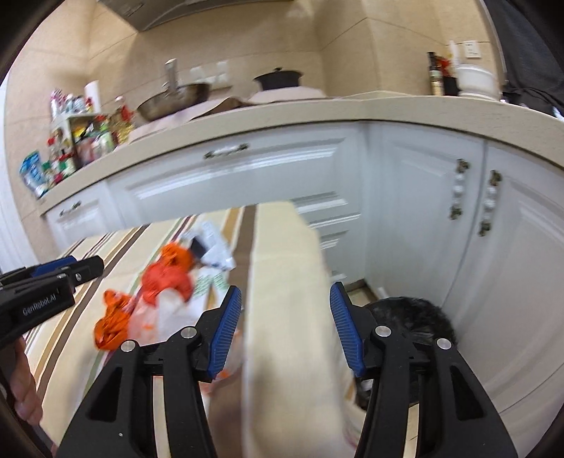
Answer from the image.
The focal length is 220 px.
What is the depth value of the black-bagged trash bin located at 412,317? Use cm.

43.5 cm.

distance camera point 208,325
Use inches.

3.3 in.

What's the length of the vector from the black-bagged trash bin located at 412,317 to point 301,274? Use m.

0.380 m.

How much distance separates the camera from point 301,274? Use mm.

247 mm.

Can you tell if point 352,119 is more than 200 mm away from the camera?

Yes.

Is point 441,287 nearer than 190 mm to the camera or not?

No.

